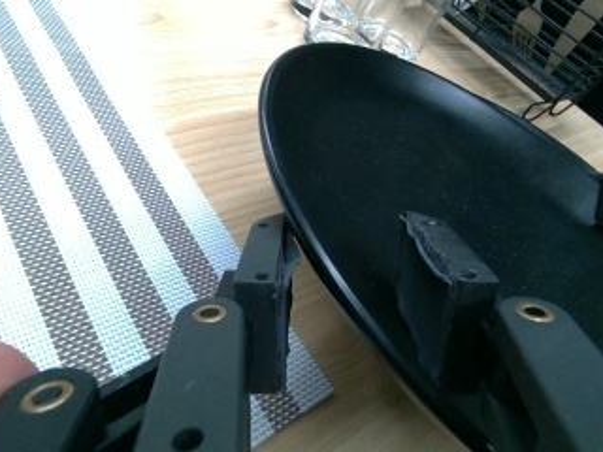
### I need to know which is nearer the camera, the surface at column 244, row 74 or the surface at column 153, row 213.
The surface at column 153, row 213

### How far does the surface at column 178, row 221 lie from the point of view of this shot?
Around 16.8cm

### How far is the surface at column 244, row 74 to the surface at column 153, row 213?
Around 12.8cm

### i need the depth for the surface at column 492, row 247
Around 18.4cm

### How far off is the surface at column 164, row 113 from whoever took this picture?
Around 20.6cm

